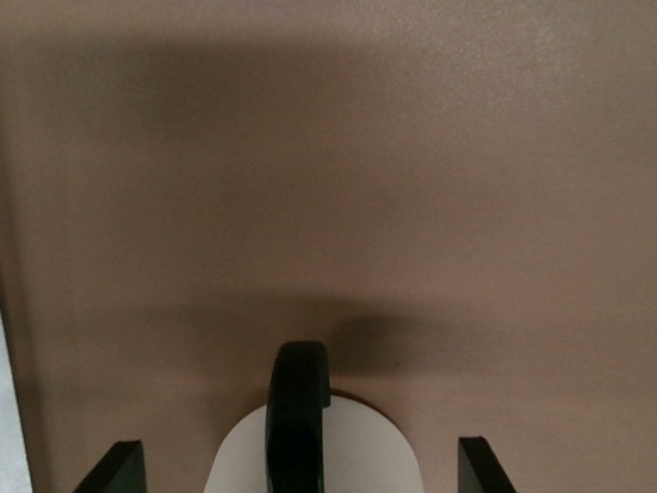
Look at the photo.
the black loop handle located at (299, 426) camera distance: 6 inches
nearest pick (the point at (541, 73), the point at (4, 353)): the point at (541, 73)
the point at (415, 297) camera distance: 8 inches
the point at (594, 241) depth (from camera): 8 inches
